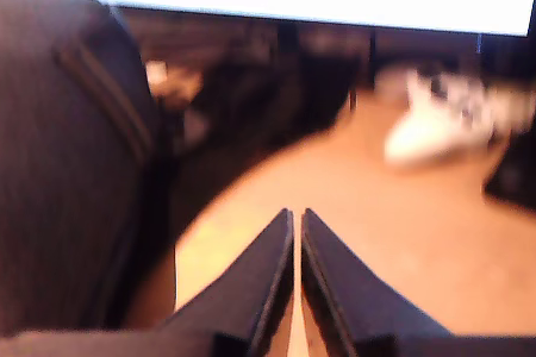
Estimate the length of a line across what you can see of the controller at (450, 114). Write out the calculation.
True size ~ 13.3 cm
Edges: (402, 117), (535, 109)
Size in the image = sqrt((535 - 402)**2 + (117 - 109)**2) = 133 px
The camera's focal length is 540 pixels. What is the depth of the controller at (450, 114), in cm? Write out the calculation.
Distance = focal length * true size / size in the image = 540 * 13.3 / 133 = 54.0 cm
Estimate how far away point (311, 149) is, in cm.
55.0
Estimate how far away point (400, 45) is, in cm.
67.0
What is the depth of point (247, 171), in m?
0.524
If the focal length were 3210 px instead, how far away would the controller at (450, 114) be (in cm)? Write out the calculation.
Distance = focal length * true size / size in the image = 3210 * 13.3 / 133 = 321.0 cm
